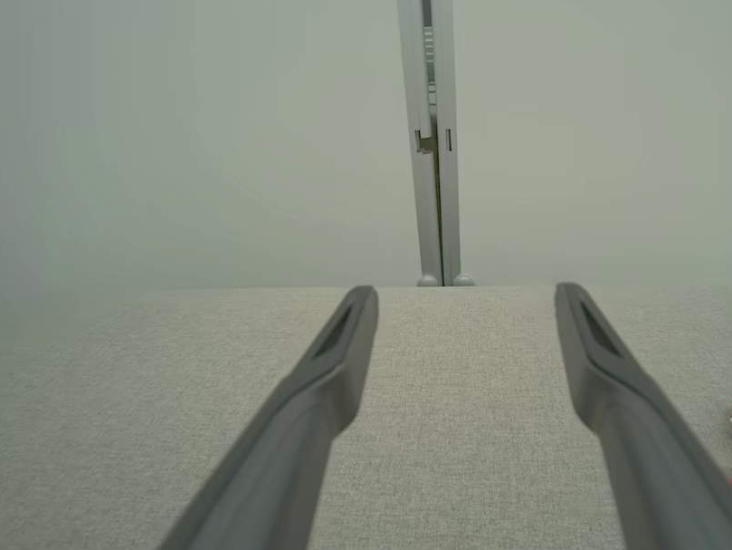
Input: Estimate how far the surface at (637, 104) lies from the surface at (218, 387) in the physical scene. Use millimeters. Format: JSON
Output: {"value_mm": 652}
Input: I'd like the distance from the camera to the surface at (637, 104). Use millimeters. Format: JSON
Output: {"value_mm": 595}
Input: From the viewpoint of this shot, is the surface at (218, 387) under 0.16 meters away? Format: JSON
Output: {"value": false}
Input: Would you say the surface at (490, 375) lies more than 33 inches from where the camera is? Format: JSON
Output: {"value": false}
